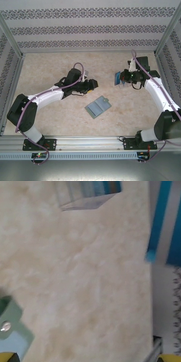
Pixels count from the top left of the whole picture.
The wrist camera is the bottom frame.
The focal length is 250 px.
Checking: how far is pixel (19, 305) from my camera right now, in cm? 25.9 centimeters from the camera.
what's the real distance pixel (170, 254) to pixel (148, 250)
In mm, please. 17 millimeters or so.
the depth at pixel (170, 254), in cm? Roughly 19.1 centimeters.
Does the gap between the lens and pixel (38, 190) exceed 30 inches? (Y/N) N
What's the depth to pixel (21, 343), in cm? 26.1 centimeters, roughly.
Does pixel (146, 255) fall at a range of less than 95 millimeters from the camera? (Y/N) N
